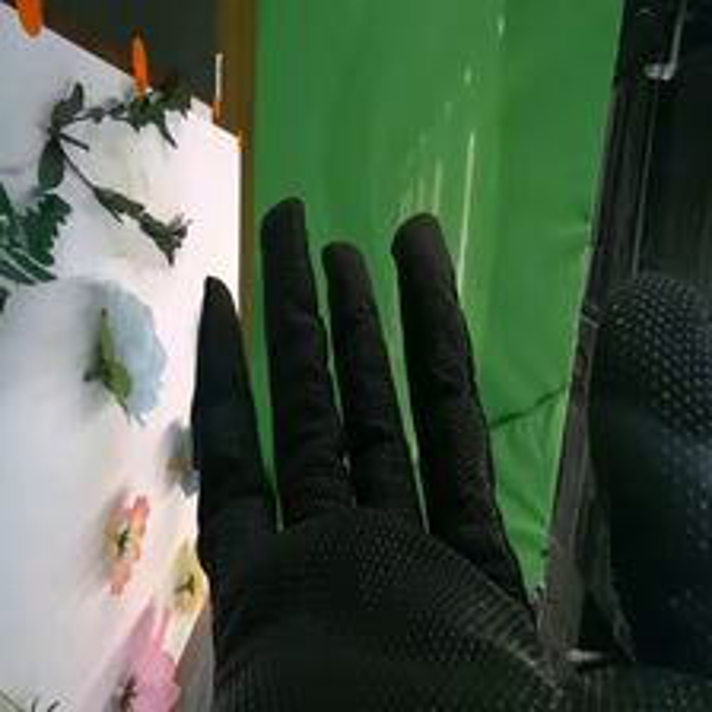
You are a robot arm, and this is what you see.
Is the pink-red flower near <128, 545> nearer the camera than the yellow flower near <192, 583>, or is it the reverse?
It's the pink-red flower.
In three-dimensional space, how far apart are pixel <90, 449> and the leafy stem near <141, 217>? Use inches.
Around 3.6 inches.
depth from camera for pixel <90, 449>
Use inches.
It's about 8.7 inches away.
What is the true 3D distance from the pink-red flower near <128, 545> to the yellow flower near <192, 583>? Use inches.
approx 4.1 inches
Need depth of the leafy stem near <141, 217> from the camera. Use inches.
Roughly 9.8 inches.
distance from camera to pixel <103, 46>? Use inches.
It's 8.3 inches away.
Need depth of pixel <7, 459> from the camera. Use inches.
Maybe 6.7 inches.
